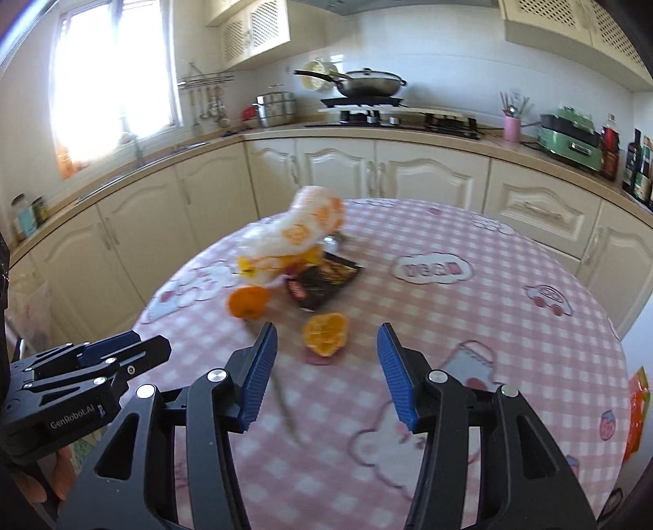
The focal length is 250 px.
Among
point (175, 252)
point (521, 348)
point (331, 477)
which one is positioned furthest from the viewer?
point (175, 252)

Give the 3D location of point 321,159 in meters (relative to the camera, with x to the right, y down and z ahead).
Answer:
(-0.017, -0.445, 0.995)

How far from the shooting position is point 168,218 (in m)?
1.052

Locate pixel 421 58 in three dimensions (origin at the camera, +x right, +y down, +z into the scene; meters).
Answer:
(0.495, -1.074, 0.903)

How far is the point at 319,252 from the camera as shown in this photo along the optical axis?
0.260 meters

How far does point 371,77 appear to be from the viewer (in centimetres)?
86.5

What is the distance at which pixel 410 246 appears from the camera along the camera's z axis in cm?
30.5

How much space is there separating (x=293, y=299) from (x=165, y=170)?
44.17 inches

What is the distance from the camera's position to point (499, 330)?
0.184 metres

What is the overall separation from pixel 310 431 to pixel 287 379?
0.046 meters

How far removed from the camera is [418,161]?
0.744m

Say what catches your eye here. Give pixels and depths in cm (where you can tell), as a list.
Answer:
- crumpled white plastic bag (298, 232): 21.9 cm
- orange packet (637, 408)
- pink checked cloth (490, 326): 18.9 cm
- thin green stem (286, 404): 15.6 cm
- dark snack wrapper (327, 279): 25.8 cm

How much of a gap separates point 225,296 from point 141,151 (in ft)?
4.977

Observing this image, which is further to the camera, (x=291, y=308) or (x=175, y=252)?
(x=175, y=252)

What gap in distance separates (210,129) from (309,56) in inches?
34.94

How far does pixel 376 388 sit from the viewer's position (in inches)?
6.35

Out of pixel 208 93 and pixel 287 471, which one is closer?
pixel 287 471

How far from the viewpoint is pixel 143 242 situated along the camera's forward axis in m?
0.980
